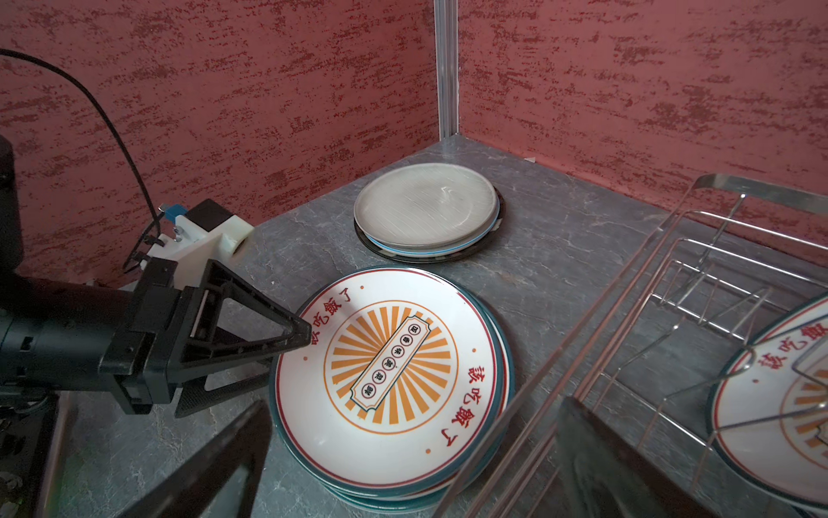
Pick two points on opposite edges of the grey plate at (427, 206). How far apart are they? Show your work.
Actual size ≈ 20.3 cm
Edge pixels: (354, 205), (496, 205)
Size in the image = 496 - 354 = 142 px
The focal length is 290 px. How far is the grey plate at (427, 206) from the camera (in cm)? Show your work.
Depth = focal length * actual size / size in the image = 290 * 20.3 / 142 = 41.5 cm
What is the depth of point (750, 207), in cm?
36.2
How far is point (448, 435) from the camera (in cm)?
22.1
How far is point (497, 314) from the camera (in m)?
0.321
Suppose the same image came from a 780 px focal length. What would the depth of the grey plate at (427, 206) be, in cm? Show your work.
Depth = focal length * actual size / size in the image = 780 * 20.3 / 142 = 111.5 cm
